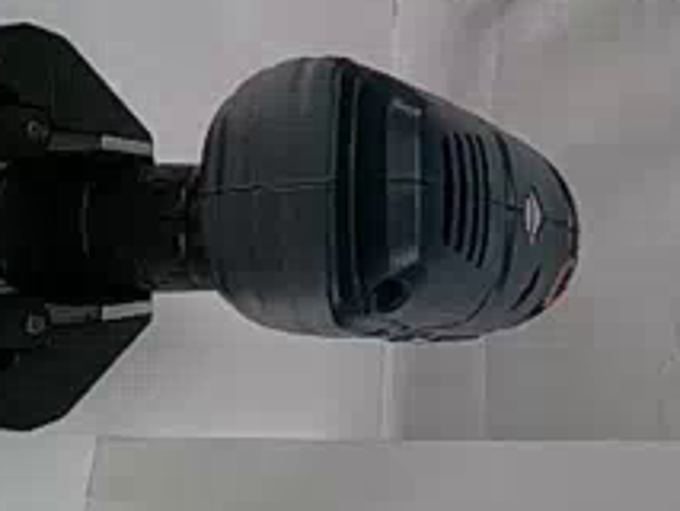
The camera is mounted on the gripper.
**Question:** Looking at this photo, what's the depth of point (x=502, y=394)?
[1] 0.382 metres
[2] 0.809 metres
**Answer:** 2

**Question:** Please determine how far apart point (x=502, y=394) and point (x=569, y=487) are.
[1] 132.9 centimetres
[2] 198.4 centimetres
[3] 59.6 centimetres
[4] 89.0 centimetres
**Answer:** 3

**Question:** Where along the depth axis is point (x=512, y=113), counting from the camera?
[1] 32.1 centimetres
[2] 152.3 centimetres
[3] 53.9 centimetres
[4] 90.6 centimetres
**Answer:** 4

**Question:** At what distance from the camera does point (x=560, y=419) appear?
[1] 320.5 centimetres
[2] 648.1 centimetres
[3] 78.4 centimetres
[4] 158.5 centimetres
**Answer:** 3

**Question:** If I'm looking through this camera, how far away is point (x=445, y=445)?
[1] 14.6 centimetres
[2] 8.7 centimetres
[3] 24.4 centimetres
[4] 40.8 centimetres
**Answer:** 3

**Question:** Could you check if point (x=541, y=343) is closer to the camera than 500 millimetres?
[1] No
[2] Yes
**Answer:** 1

